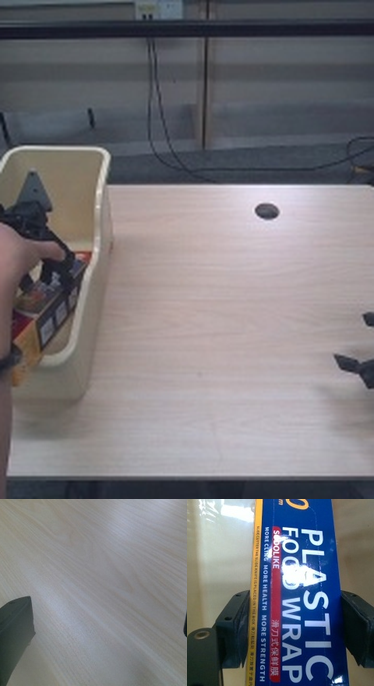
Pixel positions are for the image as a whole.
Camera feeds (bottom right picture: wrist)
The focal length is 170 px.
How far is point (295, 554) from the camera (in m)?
0.095
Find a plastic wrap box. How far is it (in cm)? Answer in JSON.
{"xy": [295, 596], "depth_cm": 8.9}
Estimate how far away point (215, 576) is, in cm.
21.7
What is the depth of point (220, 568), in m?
0.216
